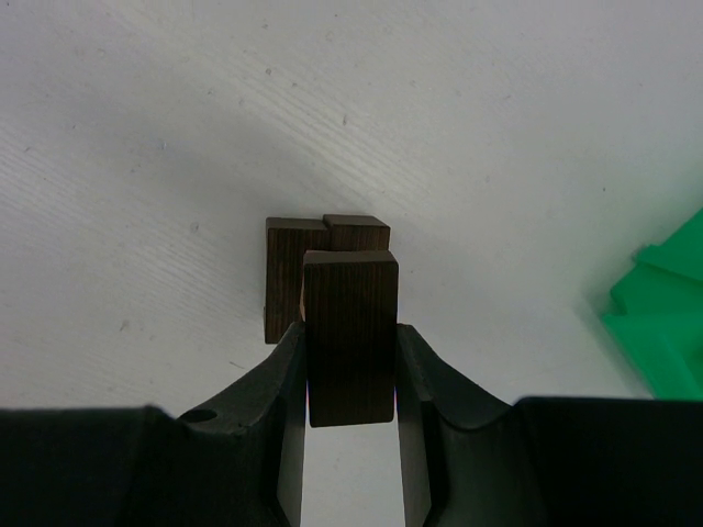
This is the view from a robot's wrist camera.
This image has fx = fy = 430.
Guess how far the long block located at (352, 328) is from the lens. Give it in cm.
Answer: around 13.0 centimetres
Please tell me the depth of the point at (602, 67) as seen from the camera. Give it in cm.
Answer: around 24.5 centimetres
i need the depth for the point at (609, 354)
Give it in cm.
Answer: around 30.7 centimetres
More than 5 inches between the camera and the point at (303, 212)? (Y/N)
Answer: Y
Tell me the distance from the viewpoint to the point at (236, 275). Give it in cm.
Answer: around 23.1 centimetres
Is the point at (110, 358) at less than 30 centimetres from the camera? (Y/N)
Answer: Y
